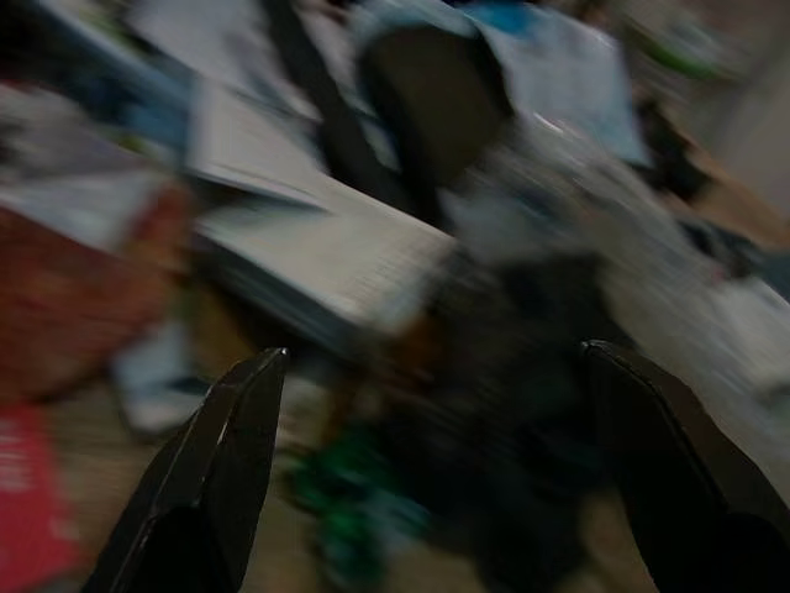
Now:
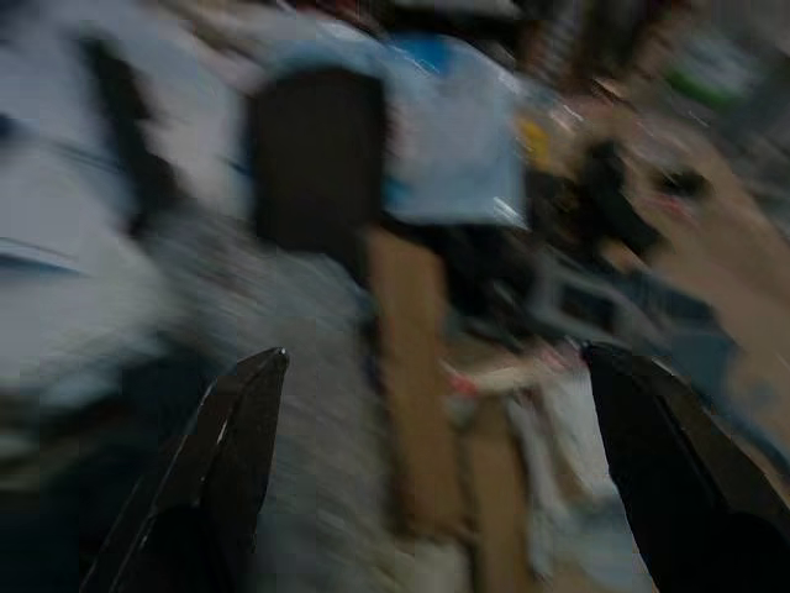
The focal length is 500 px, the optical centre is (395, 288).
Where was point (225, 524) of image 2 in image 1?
on the gripper
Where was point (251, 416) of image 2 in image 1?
on the gripper
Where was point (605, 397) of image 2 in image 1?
on the gripper
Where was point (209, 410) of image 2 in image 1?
on the gripper
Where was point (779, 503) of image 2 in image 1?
on the gripper
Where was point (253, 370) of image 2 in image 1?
on the gripper
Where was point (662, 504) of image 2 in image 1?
on the gripper
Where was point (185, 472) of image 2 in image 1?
on the gripper
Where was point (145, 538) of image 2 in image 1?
on the gripper
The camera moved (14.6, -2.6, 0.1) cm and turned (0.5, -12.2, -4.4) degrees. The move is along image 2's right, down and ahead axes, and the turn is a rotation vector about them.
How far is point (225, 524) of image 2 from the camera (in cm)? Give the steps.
In image 1: it moves with the camera, so can't triangulate
Depth ≈ 7.0 cm
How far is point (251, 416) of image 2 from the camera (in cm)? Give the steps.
In image 1: it moves with the camera, so can't triangulate
Depth ≈ 8.5 cm
